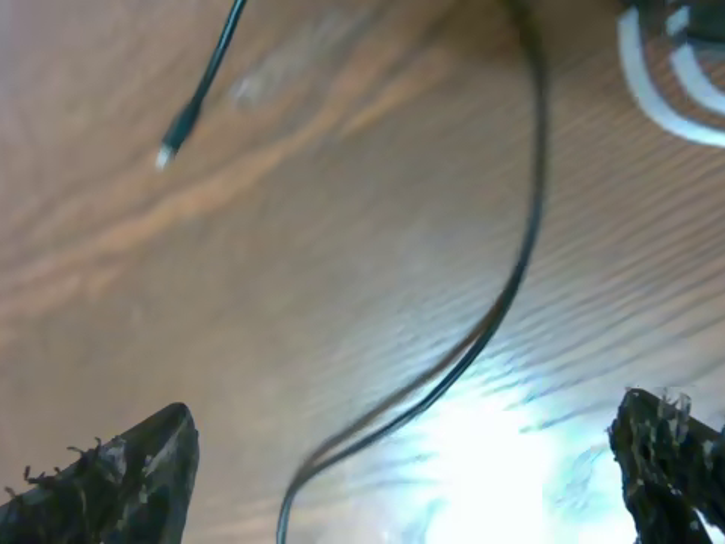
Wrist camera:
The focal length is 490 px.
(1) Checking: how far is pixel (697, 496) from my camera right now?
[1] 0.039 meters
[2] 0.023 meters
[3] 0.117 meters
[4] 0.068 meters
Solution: [4]
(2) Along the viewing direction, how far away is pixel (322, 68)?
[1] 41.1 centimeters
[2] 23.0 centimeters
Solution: [2]
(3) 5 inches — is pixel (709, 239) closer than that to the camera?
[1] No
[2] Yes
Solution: [1]
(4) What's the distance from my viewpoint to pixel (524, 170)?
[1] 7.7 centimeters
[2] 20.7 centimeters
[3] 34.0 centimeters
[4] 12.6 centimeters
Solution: [2]
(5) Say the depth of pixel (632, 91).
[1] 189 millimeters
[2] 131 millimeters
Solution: [1]
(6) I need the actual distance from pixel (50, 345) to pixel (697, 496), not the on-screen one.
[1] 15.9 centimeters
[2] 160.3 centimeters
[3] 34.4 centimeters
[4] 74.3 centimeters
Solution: [3]
